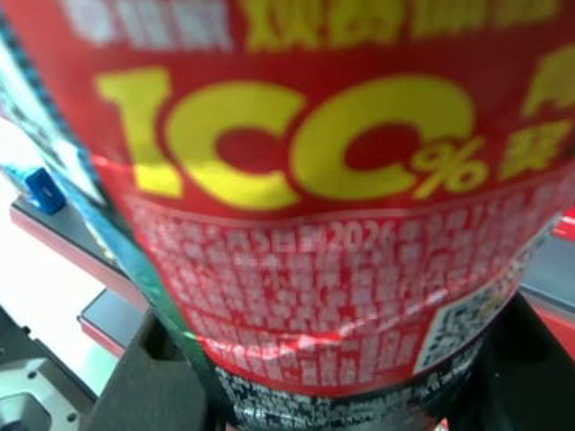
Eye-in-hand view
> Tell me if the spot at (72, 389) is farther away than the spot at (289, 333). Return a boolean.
true
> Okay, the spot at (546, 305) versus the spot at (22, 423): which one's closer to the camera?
spot at (546, 305)
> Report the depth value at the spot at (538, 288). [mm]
286
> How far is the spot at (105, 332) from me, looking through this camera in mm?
1622
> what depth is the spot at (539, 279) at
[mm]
289
